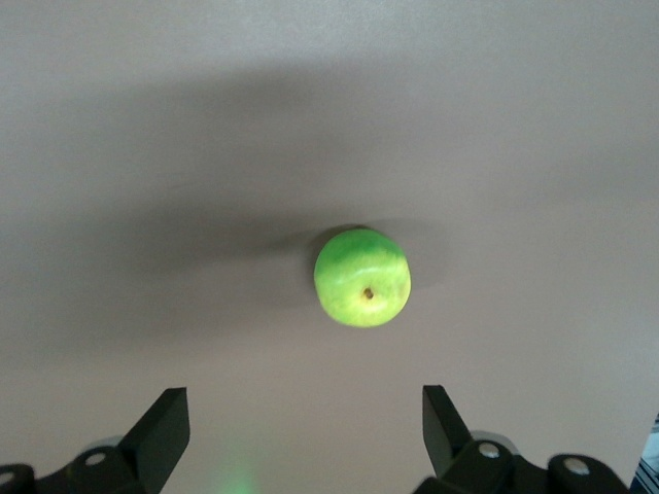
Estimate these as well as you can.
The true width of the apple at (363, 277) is 7.9 centimetres.
